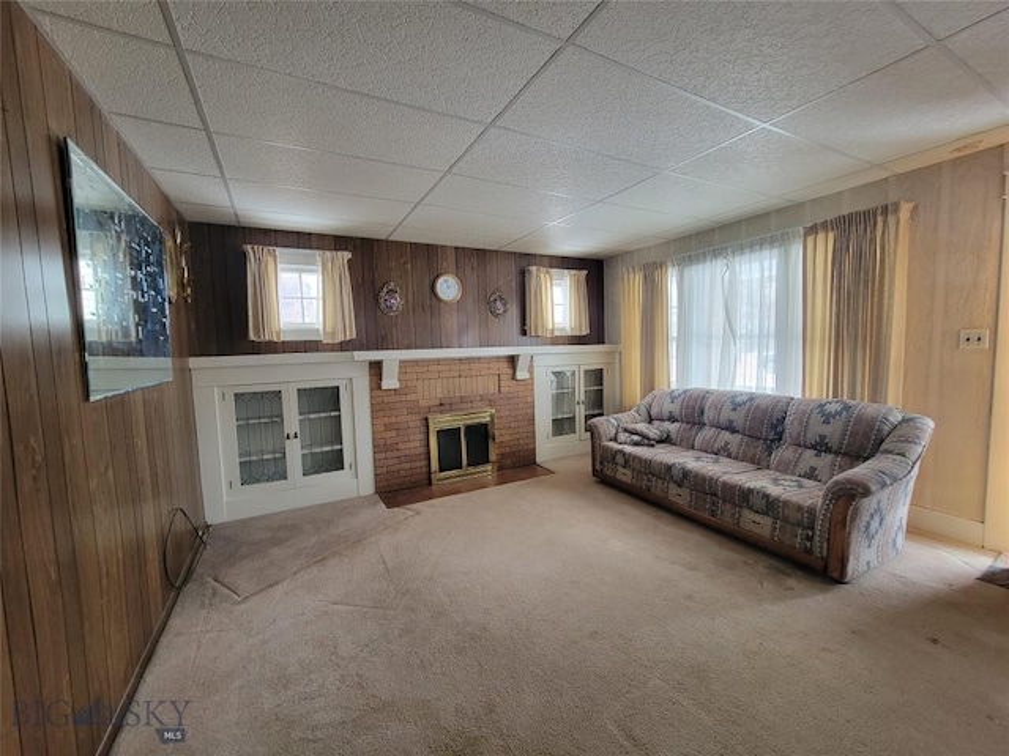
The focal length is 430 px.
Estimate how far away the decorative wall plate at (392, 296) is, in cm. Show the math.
Edge pixels: (390, 281), (390, 316)
Actual span ≈ 34.0 cm
Span in the image = 316 − 281 = 35 px
Distance = focal length × actual span ÷ span in the image = 430 × 34.0 ÷ 35 = 417.7 cm
